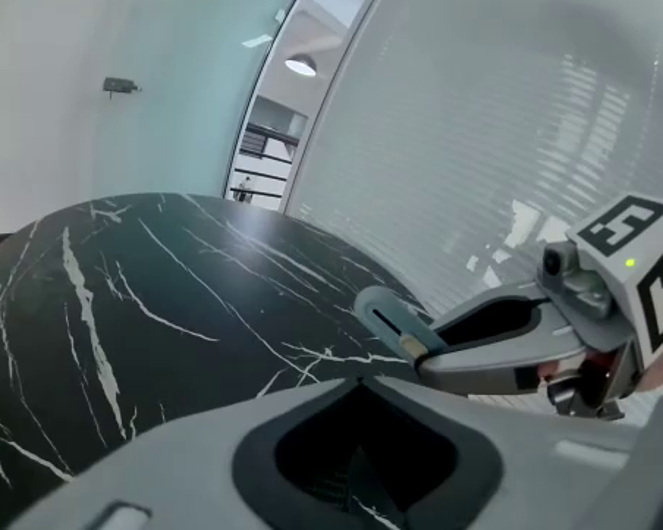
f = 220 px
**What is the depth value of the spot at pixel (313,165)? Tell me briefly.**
That's 813 millimetres.

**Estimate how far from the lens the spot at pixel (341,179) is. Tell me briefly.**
Estimated at 728 millimetres.

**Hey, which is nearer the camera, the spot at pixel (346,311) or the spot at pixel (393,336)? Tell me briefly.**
Closer: the spot at pixel (393,336)

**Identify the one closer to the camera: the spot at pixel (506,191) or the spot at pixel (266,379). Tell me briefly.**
Going with the spot at pixel (266,379).

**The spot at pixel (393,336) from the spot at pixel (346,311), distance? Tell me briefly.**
227 millimetres

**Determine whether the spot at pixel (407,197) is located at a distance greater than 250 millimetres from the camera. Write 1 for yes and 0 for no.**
1

